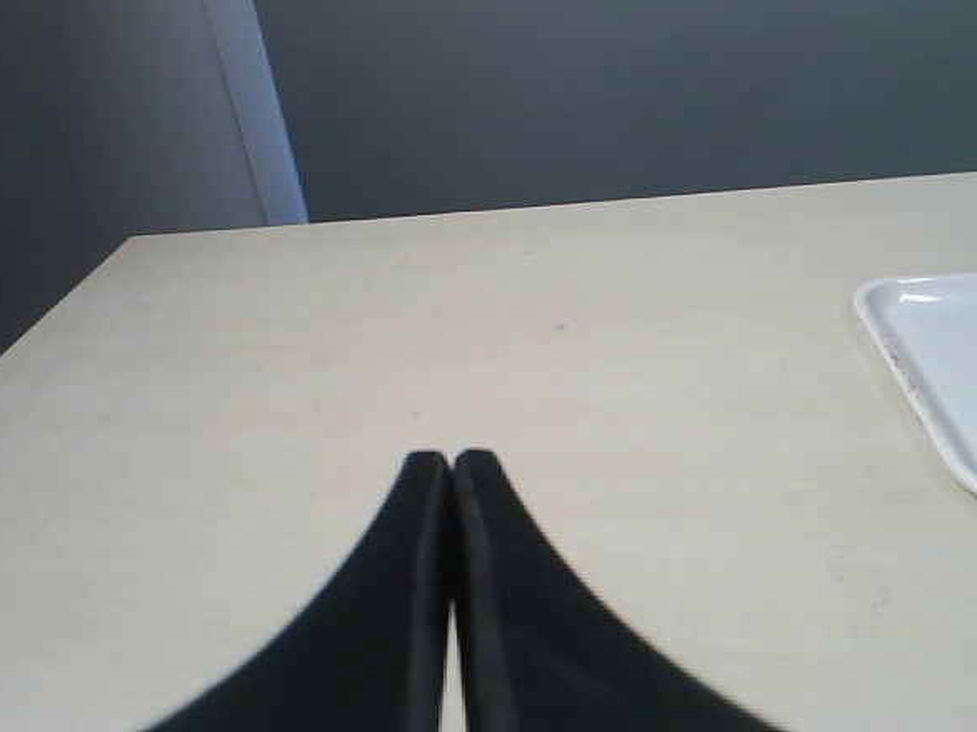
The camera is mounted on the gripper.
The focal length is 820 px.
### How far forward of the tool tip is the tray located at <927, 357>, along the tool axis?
Looks like 12.2 inches.

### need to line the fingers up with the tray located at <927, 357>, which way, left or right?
right

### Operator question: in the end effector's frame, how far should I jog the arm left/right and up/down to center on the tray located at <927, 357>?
You'd move 10.4 inches right and 4.7 inches down.

